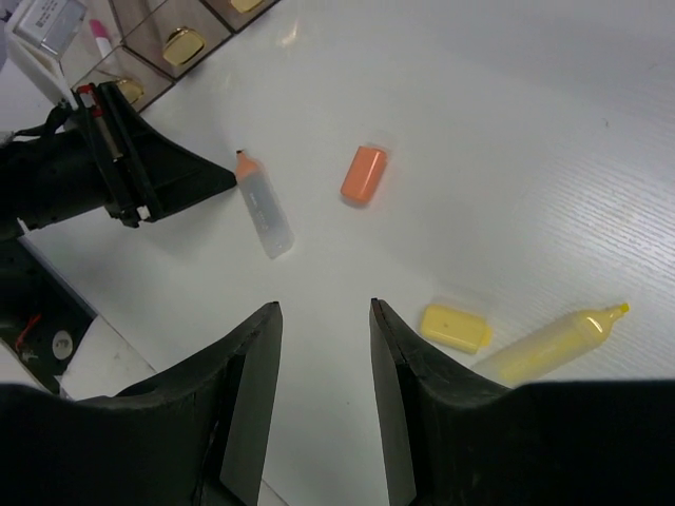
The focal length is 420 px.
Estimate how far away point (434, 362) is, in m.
0.089
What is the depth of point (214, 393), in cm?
7.2
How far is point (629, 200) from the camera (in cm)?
25.3
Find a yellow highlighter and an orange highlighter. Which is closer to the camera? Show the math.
Yellow highlighter: pixel (535, 355), depth ~ 25.3 cm
Orange highlighter: pixel (369, 163), depth ~ 30.6 cm
Depths: 25.3 < 30.6
Answer: yellow highlighter
